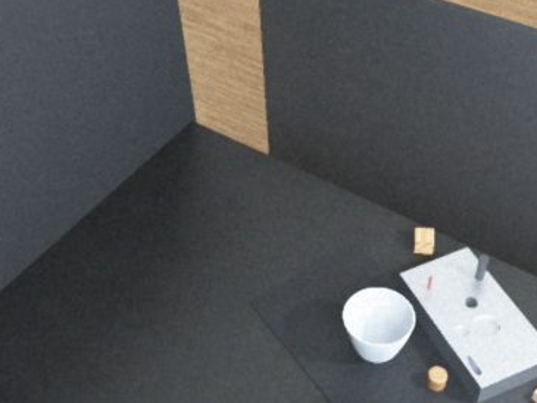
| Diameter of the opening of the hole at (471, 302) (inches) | 0.8 |
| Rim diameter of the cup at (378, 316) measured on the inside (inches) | 3.8 |
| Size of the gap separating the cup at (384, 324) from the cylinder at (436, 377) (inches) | 1.9 |
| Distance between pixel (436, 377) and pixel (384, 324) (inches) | 4.7 |
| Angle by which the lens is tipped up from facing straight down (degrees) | 43 |
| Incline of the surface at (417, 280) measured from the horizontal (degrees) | 1 |
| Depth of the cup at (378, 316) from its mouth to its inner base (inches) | 2.5 |
